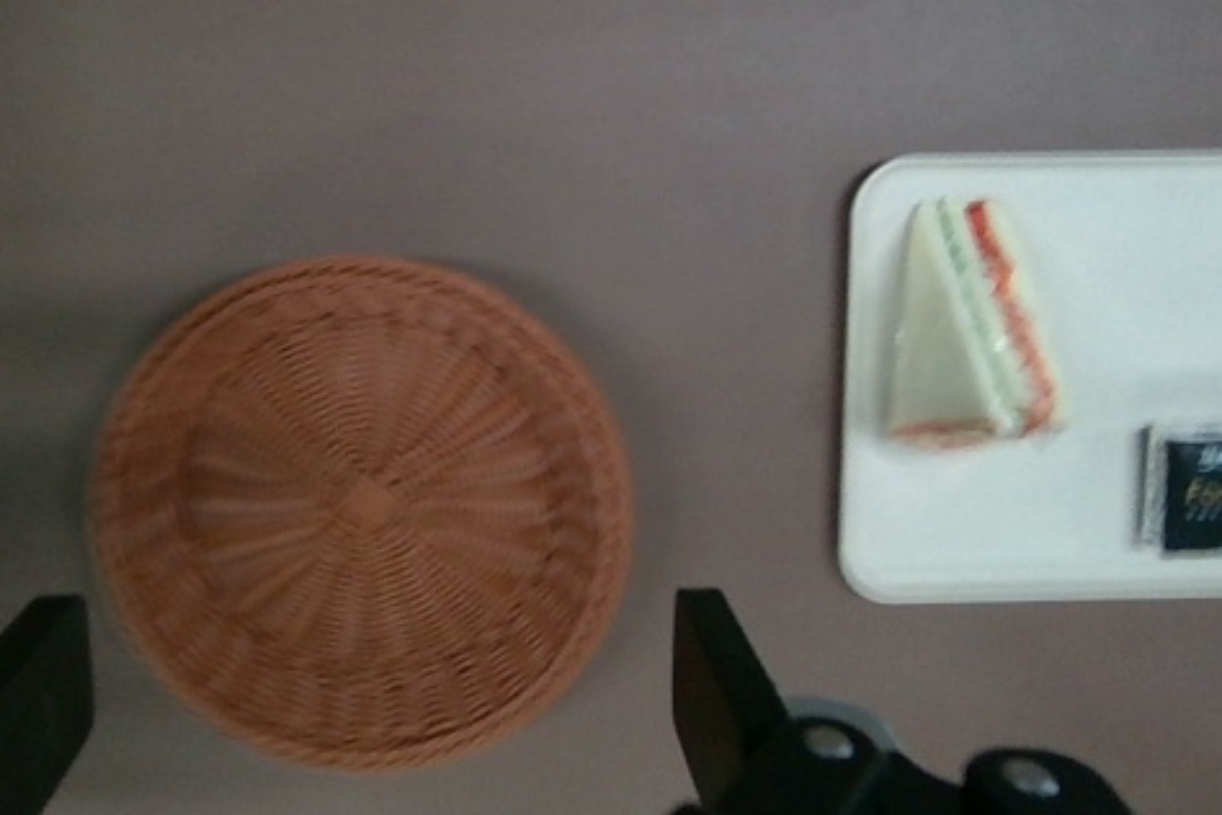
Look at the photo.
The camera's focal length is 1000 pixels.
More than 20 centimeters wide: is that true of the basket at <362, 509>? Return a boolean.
True
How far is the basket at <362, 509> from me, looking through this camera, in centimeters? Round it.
59 centimeters
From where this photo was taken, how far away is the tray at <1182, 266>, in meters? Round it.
0.58 meters
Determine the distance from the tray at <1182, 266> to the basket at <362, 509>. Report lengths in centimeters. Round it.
50 centimeters
